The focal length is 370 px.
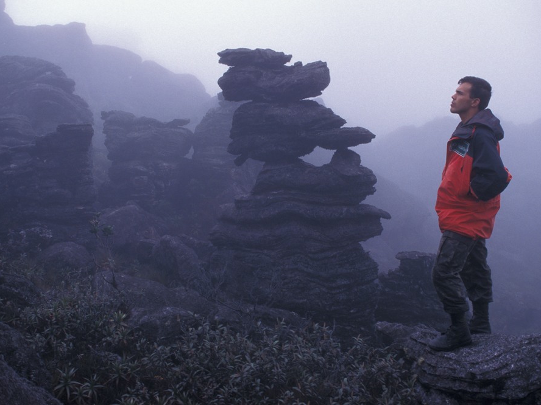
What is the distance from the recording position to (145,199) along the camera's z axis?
31.6 metres

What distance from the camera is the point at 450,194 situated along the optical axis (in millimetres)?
5199

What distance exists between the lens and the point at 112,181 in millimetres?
33476

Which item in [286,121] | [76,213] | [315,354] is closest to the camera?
[315,354]

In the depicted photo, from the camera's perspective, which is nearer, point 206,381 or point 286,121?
point 206,381

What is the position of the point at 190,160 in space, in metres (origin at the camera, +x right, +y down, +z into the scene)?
(-7.66, -4.01, 36.10)

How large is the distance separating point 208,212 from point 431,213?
46334 mm

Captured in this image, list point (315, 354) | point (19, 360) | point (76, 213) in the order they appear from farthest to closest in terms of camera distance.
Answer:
point (76, 213)
point (315, 354)
point (19, 360)

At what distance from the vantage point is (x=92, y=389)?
5.97 meters

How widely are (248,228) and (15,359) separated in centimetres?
1320

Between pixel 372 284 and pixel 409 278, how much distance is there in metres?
2.82

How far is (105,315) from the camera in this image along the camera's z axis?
8.46m

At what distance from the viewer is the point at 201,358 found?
23.2ft

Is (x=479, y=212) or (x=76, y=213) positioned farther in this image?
(x=76, y=213)

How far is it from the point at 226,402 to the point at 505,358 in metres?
4.20

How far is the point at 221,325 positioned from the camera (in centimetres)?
898

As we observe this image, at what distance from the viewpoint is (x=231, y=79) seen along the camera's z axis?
66.5 feet

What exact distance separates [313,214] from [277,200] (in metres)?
2.03

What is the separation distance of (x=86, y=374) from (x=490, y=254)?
6822 cm

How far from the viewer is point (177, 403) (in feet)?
19.9

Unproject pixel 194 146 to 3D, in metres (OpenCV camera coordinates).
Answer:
(-7.64, -5.60, 37.70)

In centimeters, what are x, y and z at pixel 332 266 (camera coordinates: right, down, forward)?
(279, 286, 1654)

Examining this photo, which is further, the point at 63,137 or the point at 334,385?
the point at 63,137
